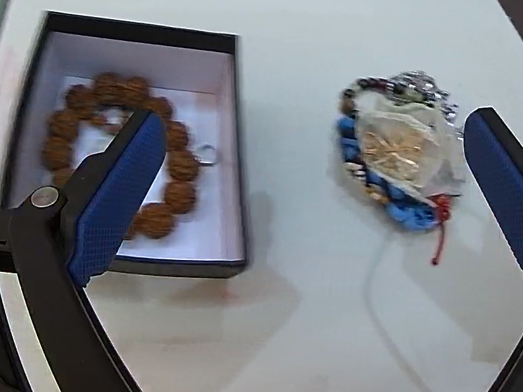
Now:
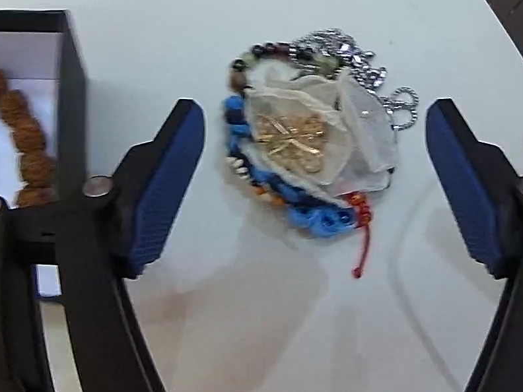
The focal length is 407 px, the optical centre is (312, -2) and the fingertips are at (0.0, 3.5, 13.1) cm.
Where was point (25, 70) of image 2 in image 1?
[165, 81]
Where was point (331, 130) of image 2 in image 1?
[428, 145]
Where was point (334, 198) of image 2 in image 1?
[425, 198]
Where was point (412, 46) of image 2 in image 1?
[475, 89]
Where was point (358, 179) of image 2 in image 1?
[444, 184]
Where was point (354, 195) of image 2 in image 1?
[440, 196]
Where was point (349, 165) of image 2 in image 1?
[438, 174]
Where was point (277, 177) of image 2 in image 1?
[384, 180]
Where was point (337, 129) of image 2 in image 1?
[433, 144]
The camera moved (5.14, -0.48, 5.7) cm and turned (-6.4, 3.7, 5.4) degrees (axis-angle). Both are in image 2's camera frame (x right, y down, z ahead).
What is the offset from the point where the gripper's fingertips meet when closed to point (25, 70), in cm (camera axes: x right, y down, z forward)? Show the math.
In image 1: (165, 81)
Lens distortion: too large to triangulate
Depth ≈ 16.7 cm
Right of the camera ≈ -14.6 cm
Down from the camera ≈ 3.7 cm
From the fingertips = (right, down, depth) - fingertips = (-14.6, 3.7, 16.7) - (0.0, 3.5, 13.1) = (-14.6, 0.2, 3.6) cm
Between the fingers? no
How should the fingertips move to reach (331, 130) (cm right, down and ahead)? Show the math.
In image 1: (428, 145)
Lens distortion: too large to triangulate
Depth ≈ 17.7 cm
Right of the camera ≈ 0.9 cm
Down from the camera ≈ 5.9 cm
From the fingertips = (right, down, depth) - fingertips = (0.9, 5.9, 17.7) - (0.0, 3.5, 13.1) = (0.9, 2.4, 4.6) cm
Between the fingers? no
